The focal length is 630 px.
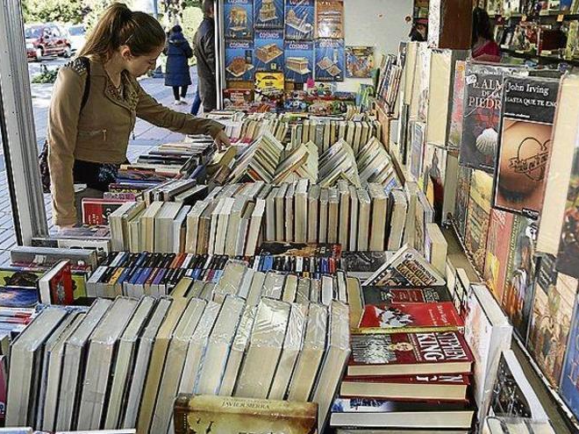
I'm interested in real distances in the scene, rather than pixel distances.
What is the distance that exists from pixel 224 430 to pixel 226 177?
1725 mm

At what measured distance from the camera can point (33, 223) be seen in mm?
2441

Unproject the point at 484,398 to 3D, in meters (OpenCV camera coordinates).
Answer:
(0.38, 0.35, 1.19)

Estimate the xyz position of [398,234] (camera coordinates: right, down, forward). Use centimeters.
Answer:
(38, 6, 215)

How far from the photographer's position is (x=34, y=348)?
1.29 metres

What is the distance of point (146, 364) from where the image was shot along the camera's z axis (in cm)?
129

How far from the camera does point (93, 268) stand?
184 cm

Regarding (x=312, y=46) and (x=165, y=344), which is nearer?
(x=165, y=344)

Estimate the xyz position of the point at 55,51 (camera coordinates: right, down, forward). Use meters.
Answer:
(-5.26, -3.73, 14.27)

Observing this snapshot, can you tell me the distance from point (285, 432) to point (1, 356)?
0.64 m

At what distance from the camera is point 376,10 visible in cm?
565

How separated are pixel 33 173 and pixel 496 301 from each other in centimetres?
181

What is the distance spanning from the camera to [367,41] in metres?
5.70

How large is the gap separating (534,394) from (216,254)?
3.85 feet

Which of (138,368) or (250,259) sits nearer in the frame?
(138,368)

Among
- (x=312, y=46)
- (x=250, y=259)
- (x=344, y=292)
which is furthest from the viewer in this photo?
(x=312, y=46)

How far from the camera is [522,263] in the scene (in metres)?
1.24

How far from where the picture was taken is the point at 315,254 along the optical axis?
2053 mm

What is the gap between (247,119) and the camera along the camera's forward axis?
4.18 metres

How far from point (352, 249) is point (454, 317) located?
2.53 feet

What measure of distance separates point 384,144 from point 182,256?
204 centimetres

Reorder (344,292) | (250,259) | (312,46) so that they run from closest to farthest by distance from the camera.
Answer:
1. (344,292)
2. (250,259)
3. (312,46)
